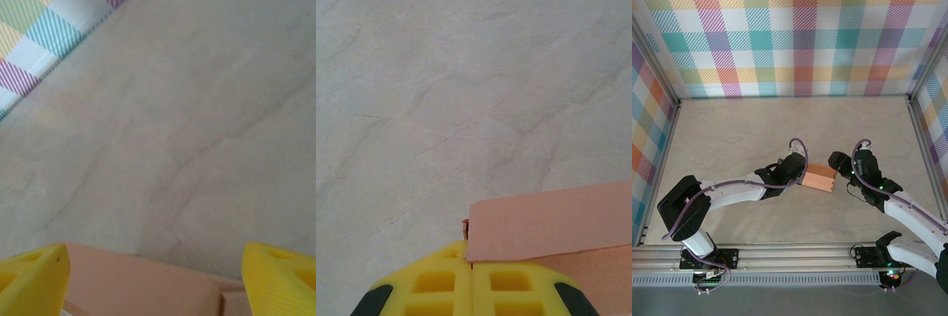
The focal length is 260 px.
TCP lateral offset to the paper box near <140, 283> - 0.7 cm left.
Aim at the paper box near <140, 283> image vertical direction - Down.
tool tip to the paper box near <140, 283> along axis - 3.5 cm.
